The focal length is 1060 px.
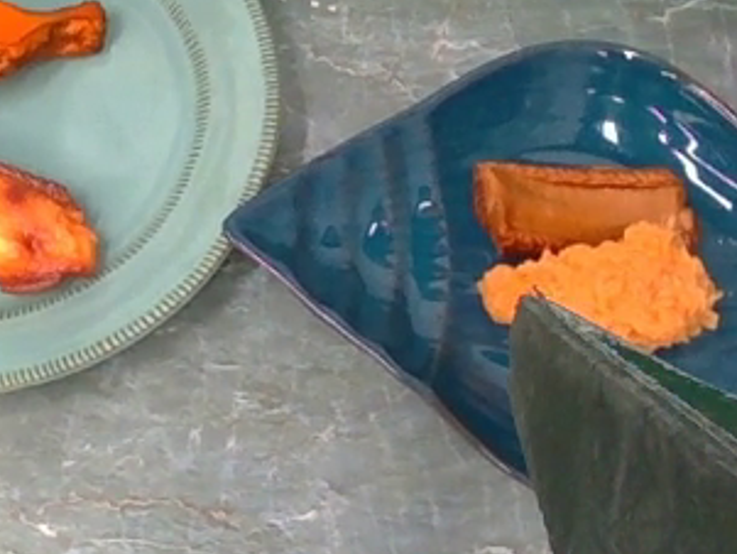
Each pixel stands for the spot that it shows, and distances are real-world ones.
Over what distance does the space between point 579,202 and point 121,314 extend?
0.16 meters

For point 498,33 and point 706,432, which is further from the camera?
point 498,33

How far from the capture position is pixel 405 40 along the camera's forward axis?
415 mm

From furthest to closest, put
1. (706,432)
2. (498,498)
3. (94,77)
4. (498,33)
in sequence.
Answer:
(498,33) > (94,77) > (498,498) > (706,432)

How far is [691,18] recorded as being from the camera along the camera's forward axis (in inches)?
16.80

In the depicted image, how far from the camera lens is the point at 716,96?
16.34 inches

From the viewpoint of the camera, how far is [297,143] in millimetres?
396

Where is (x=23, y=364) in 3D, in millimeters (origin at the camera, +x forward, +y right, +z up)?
(339, -114, -29)

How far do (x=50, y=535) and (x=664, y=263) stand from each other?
21.3 cm

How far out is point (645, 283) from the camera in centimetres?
34.2

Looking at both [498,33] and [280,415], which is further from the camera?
[498,33]

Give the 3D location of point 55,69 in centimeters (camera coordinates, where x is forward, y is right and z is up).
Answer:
(39.0, -12.1, 7.9)

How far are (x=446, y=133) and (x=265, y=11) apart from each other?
0.10m

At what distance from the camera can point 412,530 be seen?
1.152ft

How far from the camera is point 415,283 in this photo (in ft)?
1.20

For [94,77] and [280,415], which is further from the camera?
[94,77]

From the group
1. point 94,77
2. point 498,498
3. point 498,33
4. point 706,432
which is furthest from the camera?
point 498,33

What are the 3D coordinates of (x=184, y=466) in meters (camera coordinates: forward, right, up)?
(0.352, -0.062, -0.063)

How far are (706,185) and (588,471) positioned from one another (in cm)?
26.9

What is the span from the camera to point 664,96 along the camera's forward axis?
0.38 m

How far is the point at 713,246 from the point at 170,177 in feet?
0.61

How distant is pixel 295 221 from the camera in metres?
0.36

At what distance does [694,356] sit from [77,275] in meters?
0.20
